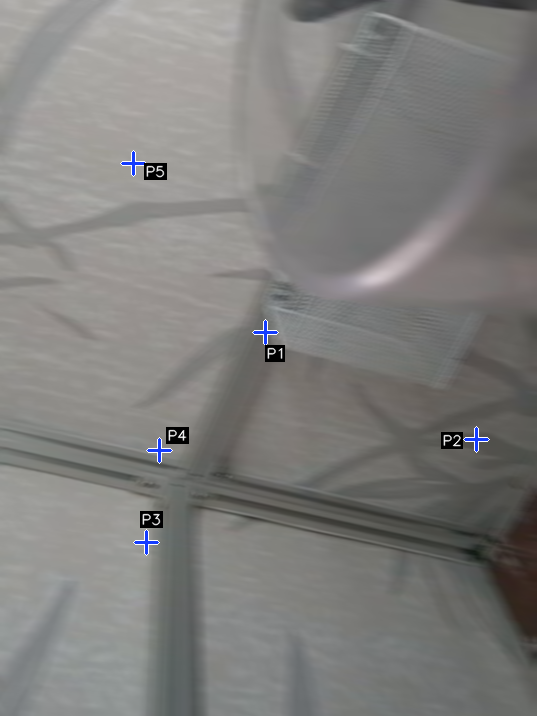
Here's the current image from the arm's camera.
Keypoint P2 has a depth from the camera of 95 centimeters.
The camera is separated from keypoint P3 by 84 centimeters.
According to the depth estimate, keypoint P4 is 90 centimeters from the camera.
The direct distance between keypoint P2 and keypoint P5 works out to 56 centimeters.
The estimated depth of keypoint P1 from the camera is 81 centimeters.
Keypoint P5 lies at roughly 69 centimeters from the camera.
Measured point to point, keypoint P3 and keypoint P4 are 11 centimeters apart.
